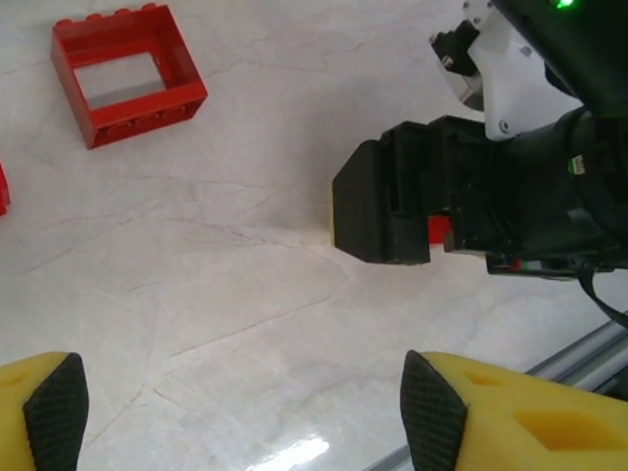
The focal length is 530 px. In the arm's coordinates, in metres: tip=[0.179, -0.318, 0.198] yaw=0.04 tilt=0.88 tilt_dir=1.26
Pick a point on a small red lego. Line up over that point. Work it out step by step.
Small red lego: at (128, 34)
Where the gripper would land: (98, 378)
Offset right in the image ≈ -0.002 m
Offset up in the image ≈ 0.180 m
Image right, in the arm's axes = (cos(yaw), sin(yaw)) = (cos(0.04), sin(0.04)) = (0.999, 0.040)
Image up, in the arm's axes = (-sin(yaw), cos(yaw)) = (-0.040, 0.999)
Move = offset right × image right + offset up × image up = -0.002 × (0.999, 0.040) + 0.180 × (-0.040, 0.999) = (-0.009, 0.180) m
Target = tip + move = (0.179, -0.318) + (-0.009, 0.180) = (0.170, -0.138) m
Length of the move = √((-0.009)² + 0.180²) = 0.180 m
Lined up before moving (within 0.02 m)? 0.180 ≥ 0.02, so no
